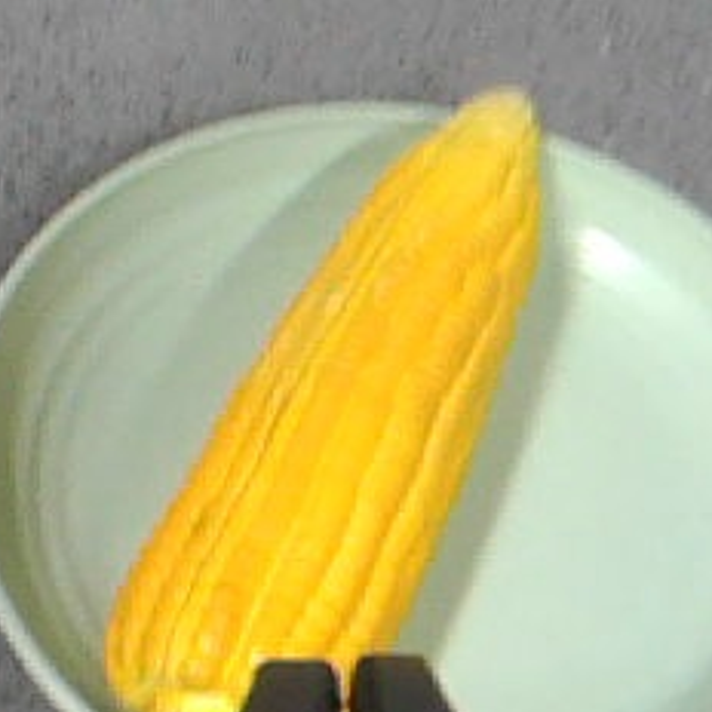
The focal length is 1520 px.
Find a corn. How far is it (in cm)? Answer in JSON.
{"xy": [293, 544], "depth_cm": 27.9}
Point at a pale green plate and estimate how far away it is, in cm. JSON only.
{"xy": [646, 615], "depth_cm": 32.6}
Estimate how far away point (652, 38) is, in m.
0.452
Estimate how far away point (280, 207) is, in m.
0.373
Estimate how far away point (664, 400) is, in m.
0.361
